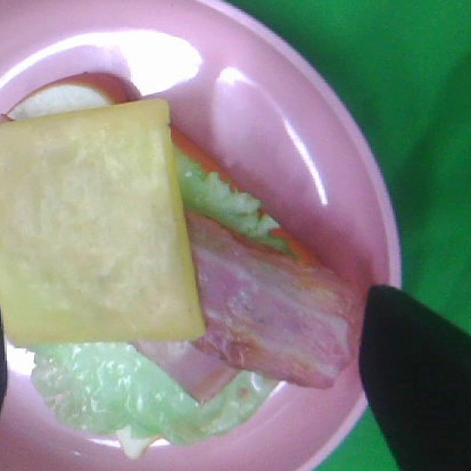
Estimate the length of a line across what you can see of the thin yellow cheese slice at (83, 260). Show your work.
Actual span ≈ 8.3 cm
Opposite edges: (59, 113), (96, 340)
Span in the image = √((96 − 59)² + (340 − 113)²) = 230 px
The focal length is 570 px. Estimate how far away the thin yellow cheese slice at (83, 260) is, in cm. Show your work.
Depth = focal length × actual span ÷ span in the image = 570 × 8.3 ÷ 230 = 20.6 cm
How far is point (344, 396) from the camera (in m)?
0.20
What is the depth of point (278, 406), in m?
0.22
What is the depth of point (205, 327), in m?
0.20
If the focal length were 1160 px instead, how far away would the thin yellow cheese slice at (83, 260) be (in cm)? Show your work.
Depth = focal length × actual span ÷ span in the image = 1160 × 8.3 ÷ 230 = 41.9 cm
